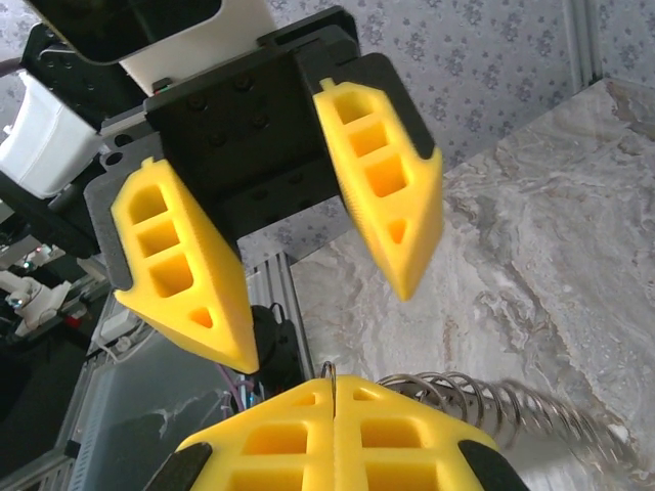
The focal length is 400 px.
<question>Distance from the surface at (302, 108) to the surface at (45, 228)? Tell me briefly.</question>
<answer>It comes to 0.378 meters.</answer>
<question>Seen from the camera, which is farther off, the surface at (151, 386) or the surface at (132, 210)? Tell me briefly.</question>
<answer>That would be the surface at (151, 386).</answer>
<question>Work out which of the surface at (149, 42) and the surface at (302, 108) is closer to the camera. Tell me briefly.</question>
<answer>The surface at (149, 42) is in front.</answer>
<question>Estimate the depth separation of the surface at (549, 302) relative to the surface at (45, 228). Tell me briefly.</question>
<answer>Depth difference is 0.108 meters.</answer>
